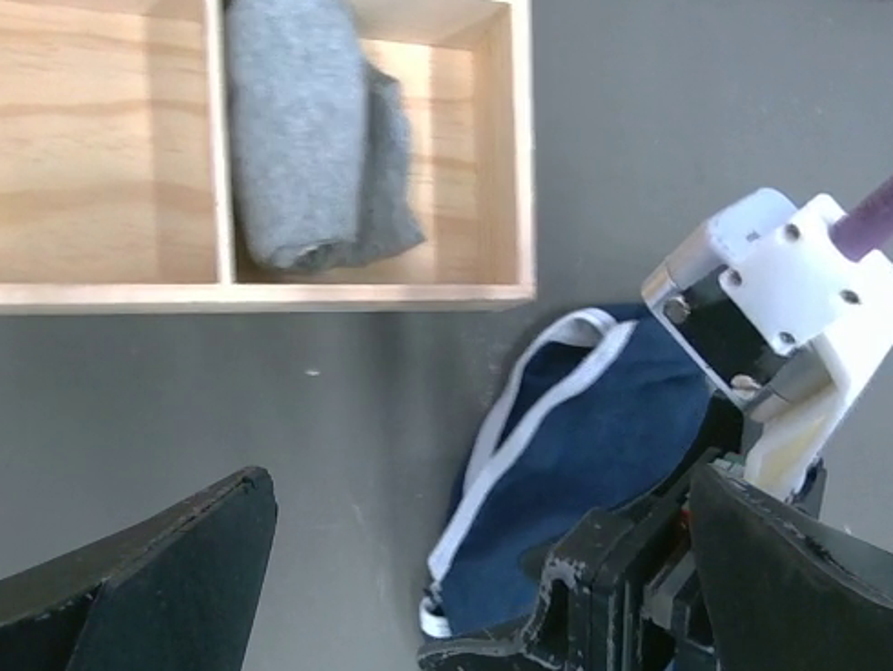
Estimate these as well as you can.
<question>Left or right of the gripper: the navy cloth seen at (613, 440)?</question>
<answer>It's right for the navy cloth seen at (613, 440).</answer>
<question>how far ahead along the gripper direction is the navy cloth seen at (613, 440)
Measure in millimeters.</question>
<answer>It's 116 millimeters.</answer>
